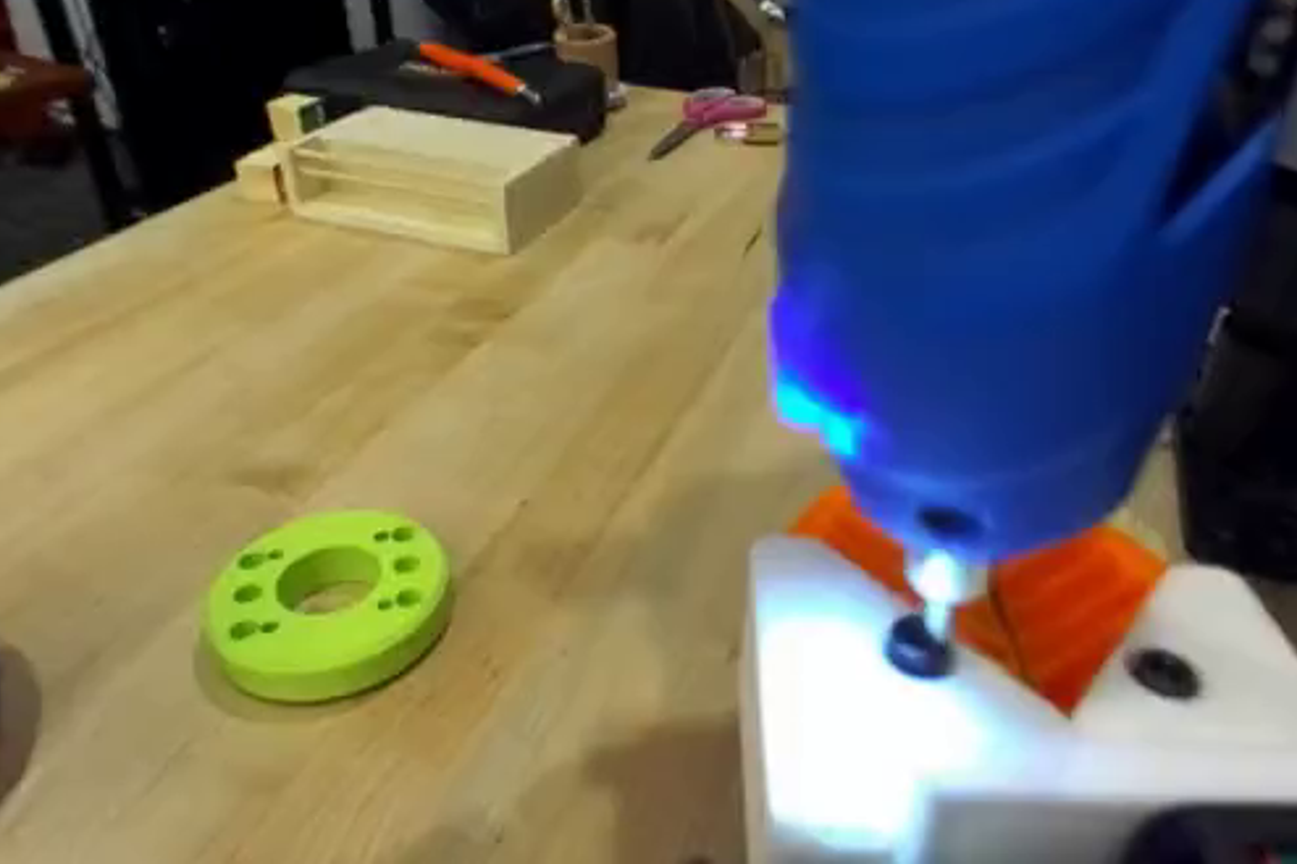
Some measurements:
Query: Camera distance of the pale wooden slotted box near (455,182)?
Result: Roughly 26.0 inches.
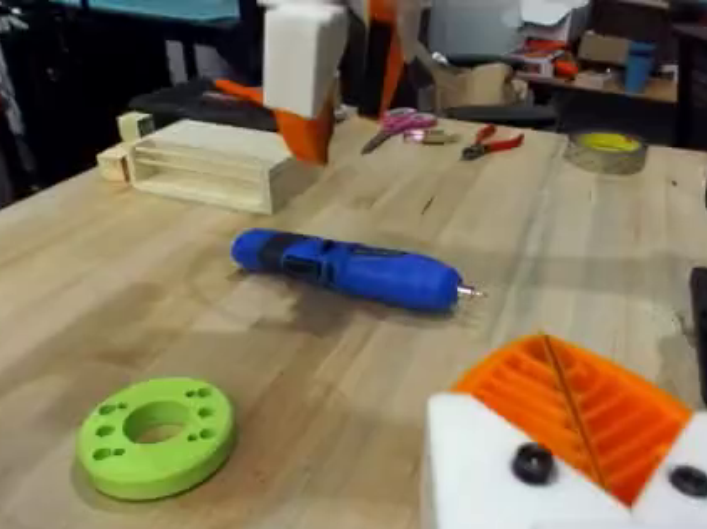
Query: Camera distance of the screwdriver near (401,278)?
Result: Roughly 19.1 inches.
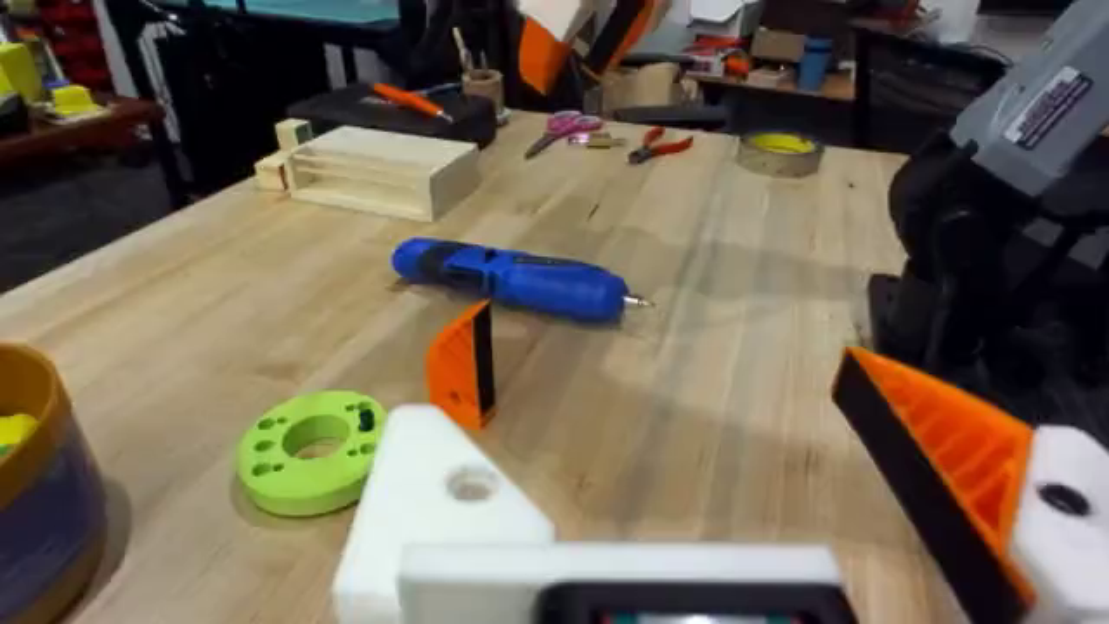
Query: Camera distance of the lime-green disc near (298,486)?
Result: Roughly 13.4 inches.
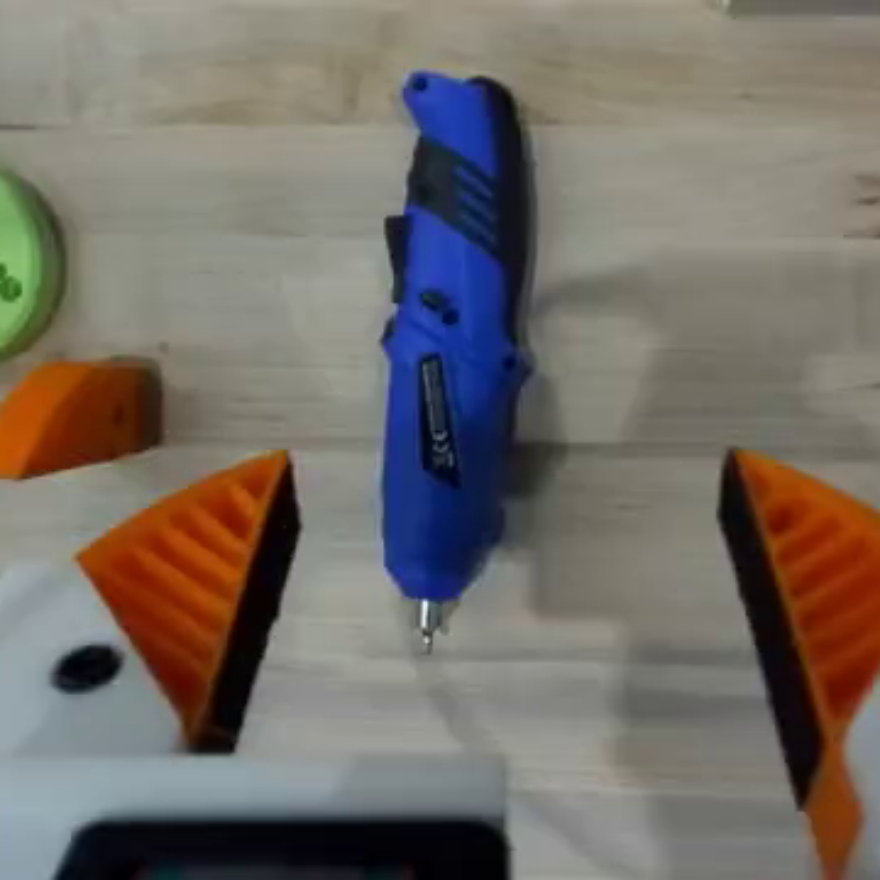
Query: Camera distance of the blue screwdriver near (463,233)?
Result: Roughly 13.2 inches.
